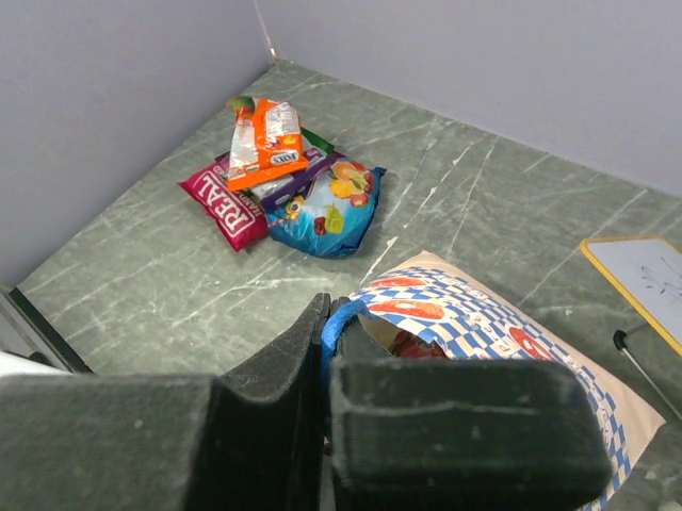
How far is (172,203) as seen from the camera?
766 millimetres

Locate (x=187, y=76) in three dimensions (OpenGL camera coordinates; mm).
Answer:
(-324, 353, -832)

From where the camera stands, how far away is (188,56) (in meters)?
0.82

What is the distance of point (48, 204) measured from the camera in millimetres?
729

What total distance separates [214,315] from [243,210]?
17.2cm

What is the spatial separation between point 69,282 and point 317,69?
64.5cm

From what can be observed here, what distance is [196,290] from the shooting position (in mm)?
658

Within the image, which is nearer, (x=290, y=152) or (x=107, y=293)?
(x=290, y=152)

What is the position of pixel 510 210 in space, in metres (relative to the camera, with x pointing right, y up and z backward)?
(0.251, 0.065, -0.647)

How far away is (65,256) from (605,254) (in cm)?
83.6

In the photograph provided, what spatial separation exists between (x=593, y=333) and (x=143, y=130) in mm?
837

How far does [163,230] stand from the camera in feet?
2.41

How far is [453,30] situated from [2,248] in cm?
82.7

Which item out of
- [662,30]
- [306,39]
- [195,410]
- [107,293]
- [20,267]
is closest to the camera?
[195,410]

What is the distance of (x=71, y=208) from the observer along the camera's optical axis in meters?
0.76

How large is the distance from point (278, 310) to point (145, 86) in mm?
507

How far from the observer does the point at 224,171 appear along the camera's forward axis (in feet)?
2.30

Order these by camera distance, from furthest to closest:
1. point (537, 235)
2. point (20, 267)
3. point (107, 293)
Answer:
point (20, 267)
point (107, 293)
point (537, 235)

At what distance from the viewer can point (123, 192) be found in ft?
2.73

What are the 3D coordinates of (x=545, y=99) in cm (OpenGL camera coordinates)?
(30.3, 23.6, -64.1)

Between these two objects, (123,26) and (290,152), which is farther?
(123,26)

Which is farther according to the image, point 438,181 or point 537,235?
point 438,181

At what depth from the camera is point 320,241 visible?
2.064ft
